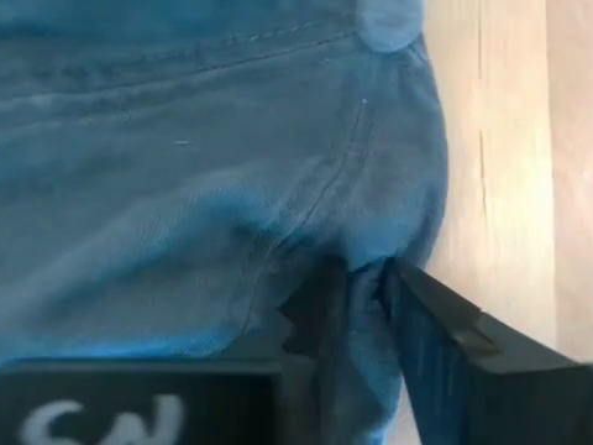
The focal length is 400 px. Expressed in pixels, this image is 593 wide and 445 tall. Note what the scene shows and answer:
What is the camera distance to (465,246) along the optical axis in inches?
3.83

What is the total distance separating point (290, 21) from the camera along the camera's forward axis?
10.2 centimetres

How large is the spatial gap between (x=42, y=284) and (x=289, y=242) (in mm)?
64

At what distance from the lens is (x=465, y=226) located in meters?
0.097

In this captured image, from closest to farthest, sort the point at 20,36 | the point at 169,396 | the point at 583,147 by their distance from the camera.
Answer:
the point at 169,396 → the point at 583,147 → the point at 20,36

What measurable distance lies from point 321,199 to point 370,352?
4.1cm

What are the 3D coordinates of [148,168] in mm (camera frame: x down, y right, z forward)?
(-14, -38, 107)

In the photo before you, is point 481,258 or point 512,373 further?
point 481,258

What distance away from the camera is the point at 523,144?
89 millimetres

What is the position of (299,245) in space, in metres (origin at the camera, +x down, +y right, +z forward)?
(0.006, 0.001, 0.104)

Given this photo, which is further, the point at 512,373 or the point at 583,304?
the point at 583,304

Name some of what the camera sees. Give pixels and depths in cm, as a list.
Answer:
- top button (389, 19): 9.7 cm

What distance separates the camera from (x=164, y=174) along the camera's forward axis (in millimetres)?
106

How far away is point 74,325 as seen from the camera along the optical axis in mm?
107

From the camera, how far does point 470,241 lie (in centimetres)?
9.7

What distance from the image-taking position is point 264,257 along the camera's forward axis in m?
0.105

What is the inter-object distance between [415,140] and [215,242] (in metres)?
0.058

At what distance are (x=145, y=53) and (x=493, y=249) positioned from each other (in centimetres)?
10.2
